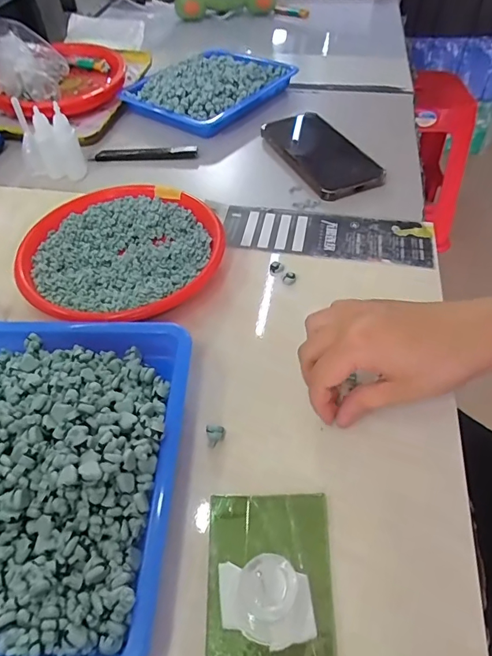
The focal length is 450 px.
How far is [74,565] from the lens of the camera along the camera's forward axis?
0.237 metres

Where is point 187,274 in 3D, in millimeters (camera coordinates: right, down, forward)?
(-50, -46, 384)

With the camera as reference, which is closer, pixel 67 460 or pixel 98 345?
pixel 67 460

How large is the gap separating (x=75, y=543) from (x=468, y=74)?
237.9 cm

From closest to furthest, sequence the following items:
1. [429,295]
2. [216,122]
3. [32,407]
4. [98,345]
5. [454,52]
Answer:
[32,407] → [98,345] → [429,295] → [216,122] → [454,52]

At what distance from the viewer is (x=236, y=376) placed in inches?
13.34

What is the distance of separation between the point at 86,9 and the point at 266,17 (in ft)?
1.227

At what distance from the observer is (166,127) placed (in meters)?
0.585

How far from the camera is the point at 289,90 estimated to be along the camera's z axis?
2.163ft

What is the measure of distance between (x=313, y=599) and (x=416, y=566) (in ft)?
0.198

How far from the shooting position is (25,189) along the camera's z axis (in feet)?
1.663

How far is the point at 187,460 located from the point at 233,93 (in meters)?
0.492

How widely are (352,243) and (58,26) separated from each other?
694mm

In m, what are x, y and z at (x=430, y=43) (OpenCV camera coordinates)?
(0.742, -1.143, 1.811)

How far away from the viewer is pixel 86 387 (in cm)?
29.8

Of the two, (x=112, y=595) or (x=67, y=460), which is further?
(x=67, y=460)

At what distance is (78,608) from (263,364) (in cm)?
19.5

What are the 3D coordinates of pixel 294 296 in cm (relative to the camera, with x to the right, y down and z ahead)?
(4.3, -2.8, 39.4)

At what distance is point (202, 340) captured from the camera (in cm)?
36.1

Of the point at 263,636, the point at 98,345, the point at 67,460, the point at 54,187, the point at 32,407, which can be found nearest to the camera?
the point at 263,636

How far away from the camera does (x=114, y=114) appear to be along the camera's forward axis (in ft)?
1.980

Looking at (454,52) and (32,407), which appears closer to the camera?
(32,407)

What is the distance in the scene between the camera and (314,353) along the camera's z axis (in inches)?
11.53
